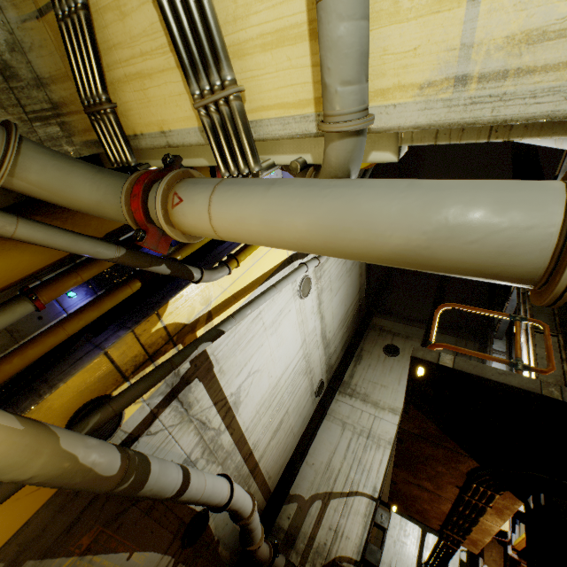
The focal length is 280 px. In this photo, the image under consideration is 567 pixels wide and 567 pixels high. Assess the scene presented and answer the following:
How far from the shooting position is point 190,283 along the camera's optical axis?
526 centimetres

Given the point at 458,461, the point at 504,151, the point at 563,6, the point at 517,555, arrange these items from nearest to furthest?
1. the point at 563,6
2. the point at 458,461
3. the point at 517,555
4. the point at 504,151

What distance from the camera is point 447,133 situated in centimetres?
165

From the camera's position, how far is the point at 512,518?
23.4 ft

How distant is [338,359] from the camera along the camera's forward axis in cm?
1448

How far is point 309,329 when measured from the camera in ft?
34.4

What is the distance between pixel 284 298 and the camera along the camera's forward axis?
8430mm

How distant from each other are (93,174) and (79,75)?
89 centimetres

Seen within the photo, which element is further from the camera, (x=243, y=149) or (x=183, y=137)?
(x=183, y=137)

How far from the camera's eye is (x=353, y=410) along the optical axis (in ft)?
41.6

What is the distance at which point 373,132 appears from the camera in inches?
69.1

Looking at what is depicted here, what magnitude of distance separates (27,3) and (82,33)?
0.89 m

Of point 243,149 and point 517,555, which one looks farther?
point 517,555

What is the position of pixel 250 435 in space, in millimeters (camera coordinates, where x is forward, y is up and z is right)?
(8258, -4426, -968)

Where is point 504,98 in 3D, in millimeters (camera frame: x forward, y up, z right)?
(1380, 899, 1076)

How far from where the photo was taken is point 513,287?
10.4 meters

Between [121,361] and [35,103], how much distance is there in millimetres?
3411

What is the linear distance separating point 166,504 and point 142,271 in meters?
4.94

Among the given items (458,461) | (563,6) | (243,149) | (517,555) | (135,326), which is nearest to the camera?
(563,6)

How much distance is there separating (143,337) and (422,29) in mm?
4896

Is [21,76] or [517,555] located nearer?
[21,76]

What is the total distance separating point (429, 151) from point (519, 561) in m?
28.4

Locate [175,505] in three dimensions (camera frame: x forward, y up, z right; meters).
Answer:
(6.11, -4.78, -2.32)
